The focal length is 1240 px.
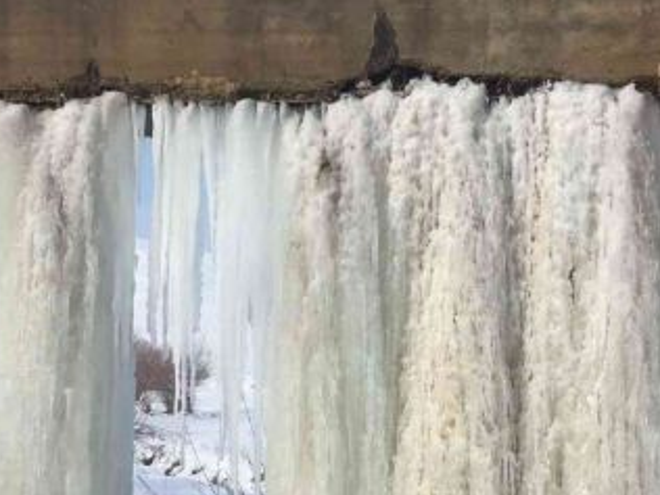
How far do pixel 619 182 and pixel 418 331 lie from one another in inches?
40.1

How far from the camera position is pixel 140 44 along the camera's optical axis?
5.25 m

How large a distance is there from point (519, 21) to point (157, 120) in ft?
5.18

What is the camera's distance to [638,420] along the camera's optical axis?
16.3ft

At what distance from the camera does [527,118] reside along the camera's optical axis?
5.19 meters

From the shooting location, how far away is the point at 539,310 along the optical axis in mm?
5114

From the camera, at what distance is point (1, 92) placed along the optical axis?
535cm

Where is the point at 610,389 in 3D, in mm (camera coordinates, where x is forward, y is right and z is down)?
(4965, 1119, 566)

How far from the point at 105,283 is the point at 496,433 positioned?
1.80 m

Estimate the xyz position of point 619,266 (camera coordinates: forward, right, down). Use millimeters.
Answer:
(5024, 1166, 76)

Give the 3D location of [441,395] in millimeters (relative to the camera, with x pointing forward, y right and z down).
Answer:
(5046, 453, 602)

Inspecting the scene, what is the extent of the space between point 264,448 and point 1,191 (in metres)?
1.61

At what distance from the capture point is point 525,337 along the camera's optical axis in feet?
16.9

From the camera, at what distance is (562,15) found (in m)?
5.14

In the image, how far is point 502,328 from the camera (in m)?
5.11

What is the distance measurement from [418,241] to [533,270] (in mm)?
490

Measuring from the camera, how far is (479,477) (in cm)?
497

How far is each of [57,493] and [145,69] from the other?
186cm
